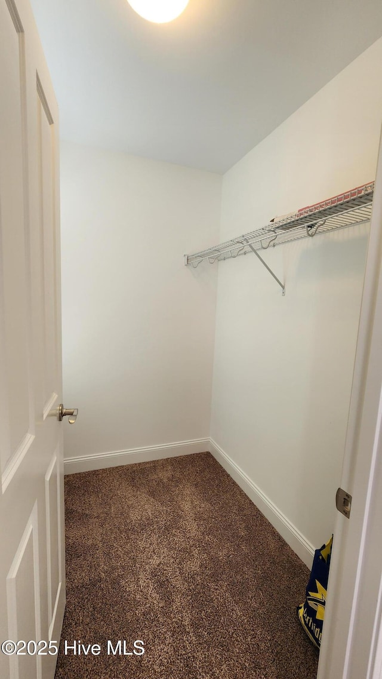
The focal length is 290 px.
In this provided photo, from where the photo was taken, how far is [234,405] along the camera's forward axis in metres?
2.27

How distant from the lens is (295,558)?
1.59 m

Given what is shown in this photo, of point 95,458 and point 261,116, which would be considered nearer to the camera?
point 261,116

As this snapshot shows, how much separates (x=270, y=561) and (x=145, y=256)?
2141 mm

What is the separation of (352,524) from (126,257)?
2083 mm

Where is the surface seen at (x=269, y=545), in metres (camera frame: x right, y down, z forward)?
(0.45, 1.19, 1.66)

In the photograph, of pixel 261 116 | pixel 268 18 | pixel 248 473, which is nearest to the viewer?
pixel 268 18

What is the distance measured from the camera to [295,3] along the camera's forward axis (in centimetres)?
105

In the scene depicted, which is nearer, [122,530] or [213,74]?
[213,74]

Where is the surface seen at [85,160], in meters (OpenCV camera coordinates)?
(-0.74, -1.27, 2.04)

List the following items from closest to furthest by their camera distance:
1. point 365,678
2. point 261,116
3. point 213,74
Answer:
1. point 365,678
2. point 213,74
3. point 261,116

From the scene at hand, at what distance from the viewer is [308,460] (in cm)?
154

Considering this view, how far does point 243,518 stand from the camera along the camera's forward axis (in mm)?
1861

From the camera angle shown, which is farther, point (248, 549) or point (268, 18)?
point (248, 549)

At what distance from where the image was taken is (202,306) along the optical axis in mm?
2514

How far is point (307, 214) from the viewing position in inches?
48.2

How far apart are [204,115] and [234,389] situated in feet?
5.98

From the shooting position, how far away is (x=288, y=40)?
3.92ft

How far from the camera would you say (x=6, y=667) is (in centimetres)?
53

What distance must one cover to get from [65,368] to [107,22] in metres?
1.90

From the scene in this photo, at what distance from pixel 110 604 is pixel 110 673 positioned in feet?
0.81

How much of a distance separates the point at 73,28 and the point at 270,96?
0.96m

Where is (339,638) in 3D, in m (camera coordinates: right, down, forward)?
(0.33, 0.67, 0.65)
